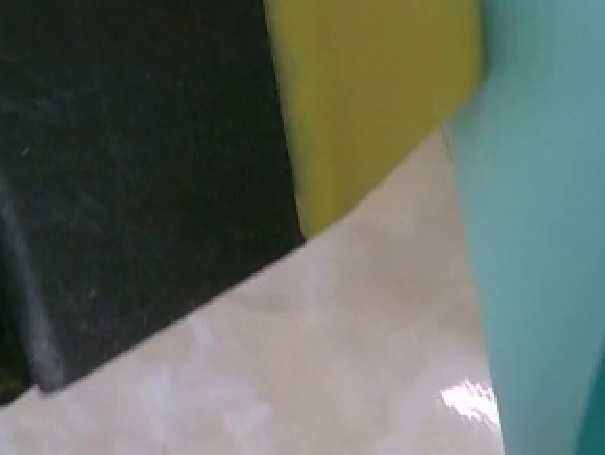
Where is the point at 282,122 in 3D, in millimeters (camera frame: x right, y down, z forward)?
(-2, -10, 84)

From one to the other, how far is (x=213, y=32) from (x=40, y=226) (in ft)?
0.079

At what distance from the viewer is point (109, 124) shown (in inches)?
2.85

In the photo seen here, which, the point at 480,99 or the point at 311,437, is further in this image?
the point at 311,437

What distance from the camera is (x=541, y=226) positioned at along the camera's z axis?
0.113m

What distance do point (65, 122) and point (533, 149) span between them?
67 mm

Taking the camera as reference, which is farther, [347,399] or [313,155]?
[347,399]

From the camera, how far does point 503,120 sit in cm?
11.6

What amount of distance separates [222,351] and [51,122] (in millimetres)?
100

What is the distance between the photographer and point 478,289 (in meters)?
0.121

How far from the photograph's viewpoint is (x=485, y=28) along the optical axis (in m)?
0.116

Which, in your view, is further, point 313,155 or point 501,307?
point 501,307

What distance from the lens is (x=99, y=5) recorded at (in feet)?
0.232

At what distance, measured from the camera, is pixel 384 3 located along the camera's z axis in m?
0.093

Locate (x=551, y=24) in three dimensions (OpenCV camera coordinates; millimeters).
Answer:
(33, -26, 110)

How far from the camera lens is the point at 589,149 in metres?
0.107

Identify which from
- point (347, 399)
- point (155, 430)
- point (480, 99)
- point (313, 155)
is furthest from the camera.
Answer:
point (155, 430)

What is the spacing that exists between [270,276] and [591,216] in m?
0.062

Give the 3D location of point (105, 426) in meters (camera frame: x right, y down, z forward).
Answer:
(-0.048, 0.049, 0.197)

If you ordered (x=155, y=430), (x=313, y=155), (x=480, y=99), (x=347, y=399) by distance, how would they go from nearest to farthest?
(x=313, y=155)
(x=480, y=99)
(x=347, y=399)
(x=155, y=430)

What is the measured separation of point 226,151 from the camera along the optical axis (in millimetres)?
80

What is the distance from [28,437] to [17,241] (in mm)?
177
